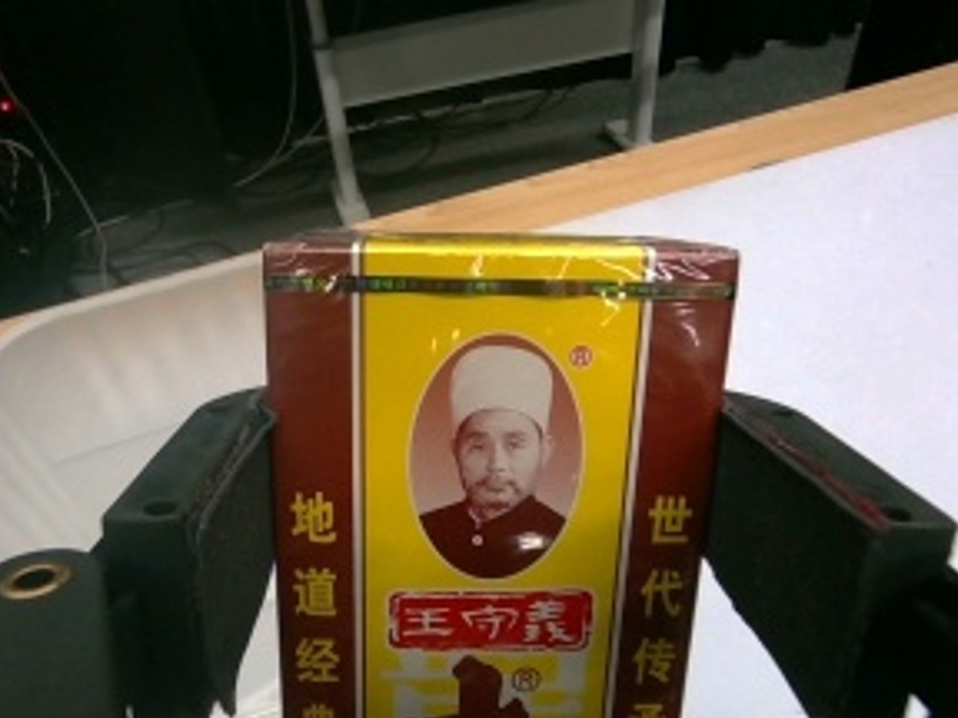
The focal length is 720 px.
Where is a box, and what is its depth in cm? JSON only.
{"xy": [493, 363], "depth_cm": 8.8}
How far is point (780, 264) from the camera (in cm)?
36.6
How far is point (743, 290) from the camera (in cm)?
35.5
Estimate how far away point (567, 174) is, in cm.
48.7
